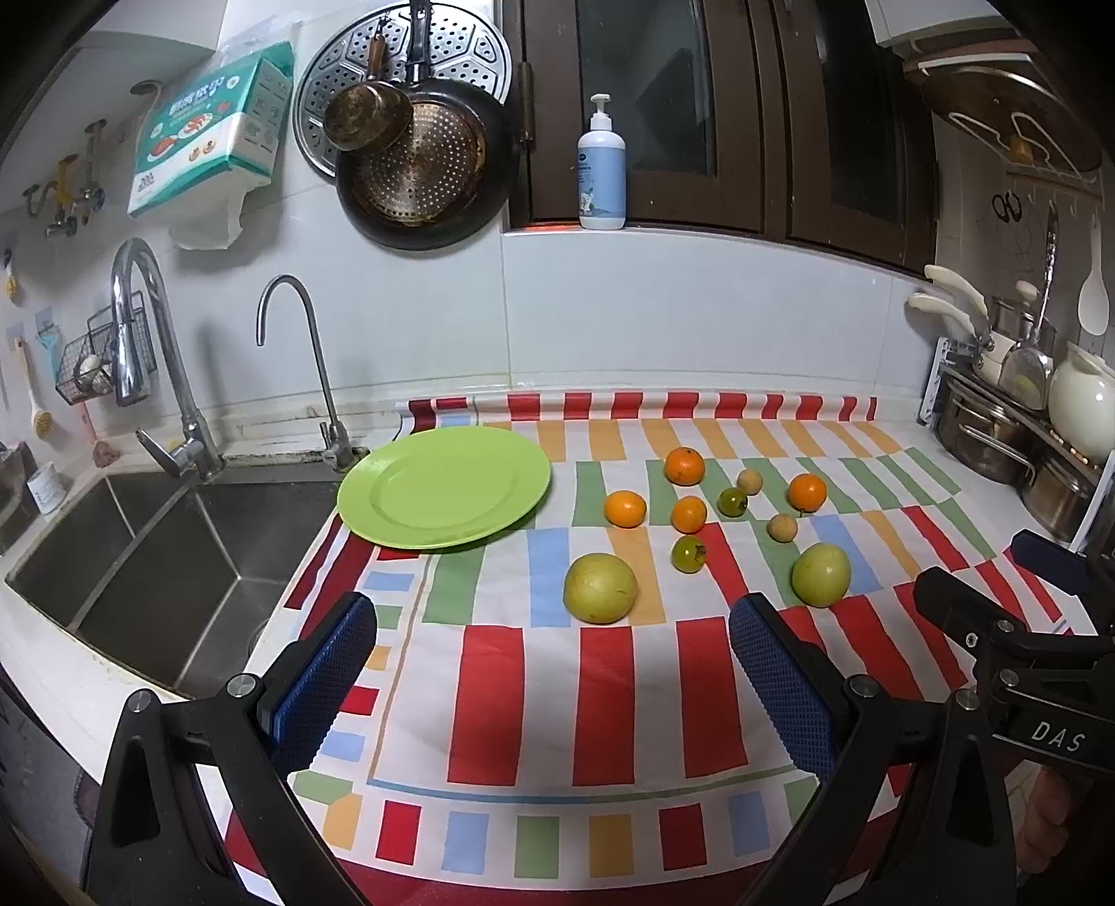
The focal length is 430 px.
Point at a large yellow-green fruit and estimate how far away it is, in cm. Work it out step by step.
Location: (601, 589)
Opposite edges: (564, 588), (637, 588)
Apparent size = 637 - 564 = 73 px
Actual size ≈ 5.0 cm
Depth = focal length × actual size / apparent size = 430 × 5.0 / 73 = 29.5 cm
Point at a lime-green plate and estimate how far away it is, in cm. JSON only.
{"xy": [443, 486], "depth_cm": 43.7}
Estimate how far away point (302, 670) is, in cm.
7.0
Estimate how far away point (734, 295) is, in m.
0.50
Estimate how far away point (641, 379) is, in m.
0.56
